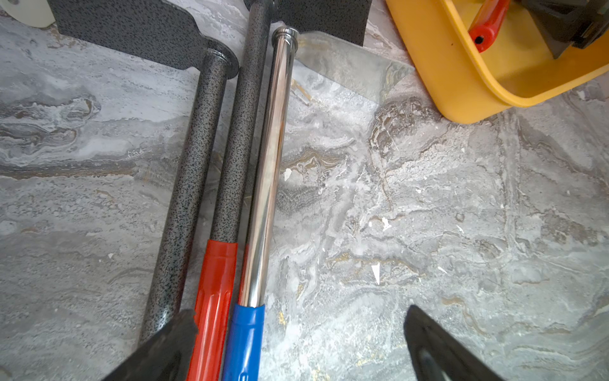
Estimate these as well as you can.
> Teleop check — nudging the hand 40cm forward, would it still be short of the yellow storage box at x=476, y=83? Write 1 for yes and 0 for no.
0
> left or right of the gripper, the chrome shaft at x=286, y=35?
left
> Where is the handle at x=244, y=347 relative to my fingertips, in my own frame? (in cm)
4.0 left; 7.5 down; 3.0 forward
> How far must the end effector move forward until its tips are level with the chrome shaft at x=286, y=35? (in cm)
19.1
> how far to strafe and how far to raise or lower to aim at the yellow storage box
(in cm)
17.5 right; 8.4 up
